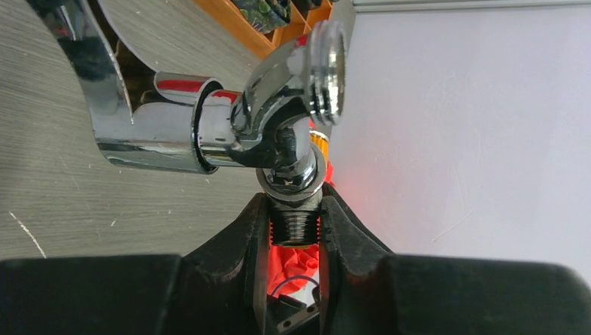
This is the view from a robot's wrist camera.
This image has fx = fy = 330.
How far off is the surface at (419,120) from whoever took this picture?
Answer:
81.5 cm
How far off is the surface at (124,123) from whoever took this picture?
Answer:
10.8 cm
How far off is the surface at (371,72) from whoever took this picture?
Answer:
88.2 cm
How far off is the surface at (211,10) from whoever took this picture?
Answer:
41.4 cm
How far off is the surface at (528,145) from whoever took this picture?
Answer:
71.4 cm
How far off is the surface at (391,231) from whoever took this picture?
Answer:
81.0 cm
